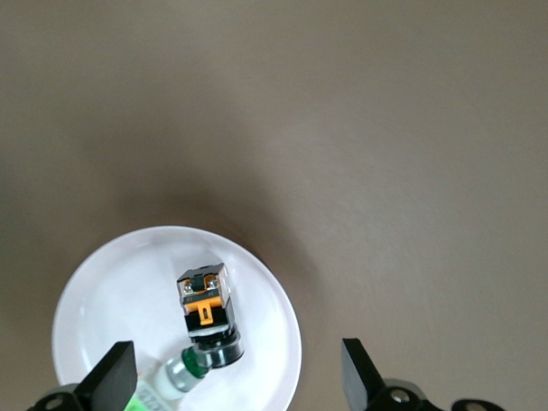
left/right shift for the orange switch at column 206, row 306 - 2.5cm left.
